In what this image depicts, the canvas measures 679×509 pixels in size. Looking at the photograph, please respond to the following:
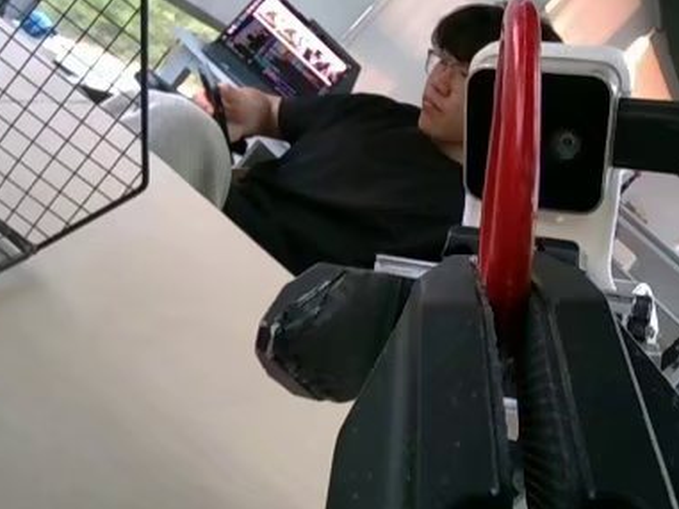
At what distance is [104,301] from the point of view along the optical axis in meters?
0.406

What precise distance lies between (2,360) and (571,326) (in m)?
0.293

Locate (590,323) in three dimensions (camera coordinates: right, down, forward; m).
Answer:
(0.027, 0.007, 0.073)

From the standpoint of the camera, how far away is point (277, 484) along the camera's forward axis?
1.225 feet

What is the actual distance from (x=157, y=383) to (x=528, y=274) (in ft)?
1.054

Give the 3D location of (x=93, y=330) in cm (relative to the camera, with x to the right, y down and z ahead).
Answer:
(-12.4, 3.8, 37.7)

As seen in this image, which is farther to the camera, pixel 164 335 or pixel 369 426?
pixel 164 335

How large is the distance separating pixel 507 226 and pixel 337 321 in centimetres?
6.0

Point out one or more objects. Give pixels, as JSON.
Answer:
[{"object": "seated person", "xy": [380, 173]}]

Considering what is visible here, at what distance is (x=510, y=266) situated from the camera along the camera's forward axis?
8.3 centimetres

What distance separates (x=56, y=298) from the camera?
0.377 meters

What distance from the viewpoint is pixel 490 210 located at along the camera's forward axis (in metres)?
0.085

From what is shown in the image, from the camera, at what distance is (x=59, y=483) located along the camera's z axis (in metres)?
0.279

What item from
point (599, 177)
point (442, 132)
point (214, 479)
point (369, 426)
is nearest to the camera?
point (369, 426)

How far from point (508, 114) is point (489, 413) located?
0.038 metres

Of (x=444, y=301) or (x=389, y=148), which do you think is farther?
(x=389, y=148)

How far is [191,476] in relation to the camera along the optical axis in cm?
33.4

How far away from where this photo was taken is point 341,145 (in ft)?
3.336
